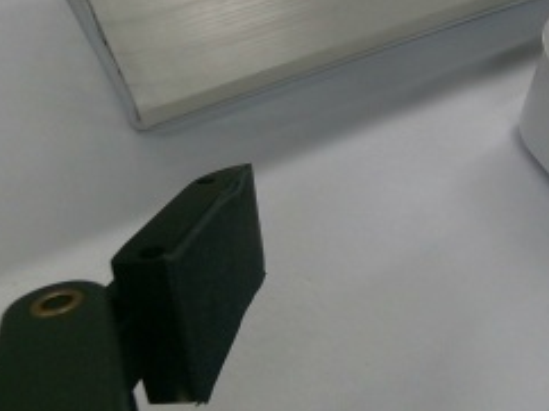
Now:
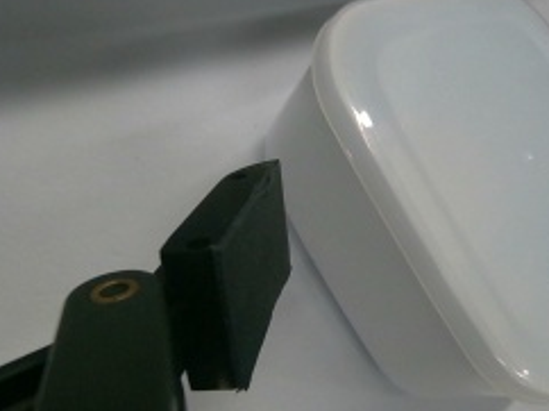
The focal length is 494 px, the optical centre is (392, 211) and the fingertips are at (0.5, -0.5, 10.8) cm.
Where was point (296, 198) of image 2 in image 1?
[547, 148]
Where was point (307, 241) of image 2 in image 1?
out of view
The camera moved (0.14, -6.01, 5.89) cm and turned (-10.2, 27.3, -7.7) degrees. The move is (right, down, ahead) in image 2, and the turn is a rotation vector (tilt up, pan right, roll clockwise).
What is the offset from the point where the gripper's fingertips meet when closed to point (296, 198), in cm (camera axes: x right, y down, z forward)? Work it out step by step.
Same point in image 1: (547, 148)
Lens distortion: small
With the camera's turn undone = (547, 148) rotated by (10.2, -27.3, 7.7) degrees = (320, 64)
Parallax in y = 64 - 198 = -134 px
Pixels from centre = 64 - 211 = -147 px
Depth = (focal length × move down - pixels from centre × move ahead) / parallax = (494 × (-6.01) - (-147) × 5.89) / (-134) = (-2968.94 - (-865.83)) / (-134) = -2103.11 / (-134) = 15.7 cm
Right of the camera = (x - centre x) × depth / focal length = (296 - 392) × 15.7 / 494 = -3.1 cm
Down from the camera = (y - centre y) × depth / focal length = (198 - 211) × 15.7 / 494 = -0.4 cm
Offset = (right, down, depth) - fingertips = (-3.1, -0.4, 15.7) - (0.5, -0.5, 10.8) = (-3.6, 0.1, 4.9) cm
Is that point where the fingertips would close? no
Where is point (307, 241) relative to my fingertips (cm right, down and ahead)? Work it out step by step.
Same point in image 1: out of view, so can't triangulate
Depth ≈ 16.6 cm
Right of the camera = (x - centre x) × depth / focal length = (307 - 392) × 16.6 / 494 = -2.9 cm
Down from the camera = (y - centre y) × depth / focal length = (241 - 211) × 16.6 / 494 = 1.0 cm
Offset = (right, down, depth) - fingertips = (-2.9, 1.0, 16.6) - (0.5, -0.5, 10.8) = (-3.4, 1.5, 5.8) cm
Is that point where the fingertips would close? no
